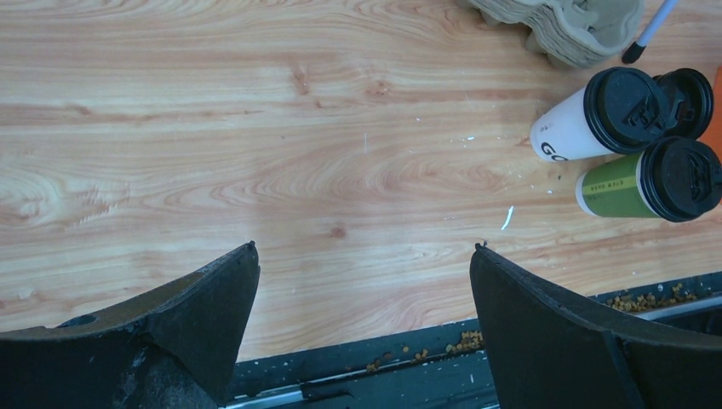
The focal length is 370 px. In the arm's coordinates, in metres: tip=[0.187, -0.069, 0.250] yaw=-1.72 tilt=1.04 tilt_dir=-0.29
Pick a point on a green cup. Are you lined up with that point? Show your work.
Green cup: pixel (657, 183)
Where the gripper would land if lowered vertically: (311, 253)
Offset right in the picture ≈ 0.330 m
Offset up in the picture ≈ 0.072 m
Picture right, in the arm's axes = (cos(yaw), sin(yaw)) = (cos(-1.72), sin(-1.72)) = (-0.149, -0.989)
Picture up, in the arm's axes = (-sin(yaw), cos(yaw)) = (0.989, -0.149)
Move = offset right × picture right + offset up × picture up = 0.330 × (-0.149, -0.989) + 0.072 × (0.989, -0.149) = (0.022, -0.337) m
New position = tip + move = (0.187, -0.069) + (0.022, -0.337) = (0.209, -0.406) m
Length of the move = √(0.022² + (-0.337)²) = 0.338 m
Lined up (within 0.02 m)? 0.338 ≥ 0.02, so no
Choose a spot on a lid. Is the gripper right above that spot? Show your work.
Lid: pixel (688, 169)
Where the gripper would land if lowered vertically: (311, 253)
Offset right in the picture ≈ 0.366 m
Offset up in the picture ≈ 0.087 m
Picture right, in the arm's axes = (cos(yaw), sin(yaw)) = (cos(-1.72), sin(-1.72)) = (-0.149, -0.989)
Picture up, in the arm's axes = (-sin(yaw), cos(yaw)) = (0.989, -0.149)
Move = offset right × picture right + offset up × picture up = 0.366 × (-0.149, -0.989) + 0.087 × (0.989, -0.149) = (0.032, -0.375) m
New position = tip + move = (0.187, -0.069) + (0.032, -0.375) = (0.219, -0.444) m
Length of the move = √(0.032² + (-0.375)²) = 0.376 m
Lined up (within 0.02 m)? 0.376 ≥ 0.02, so no
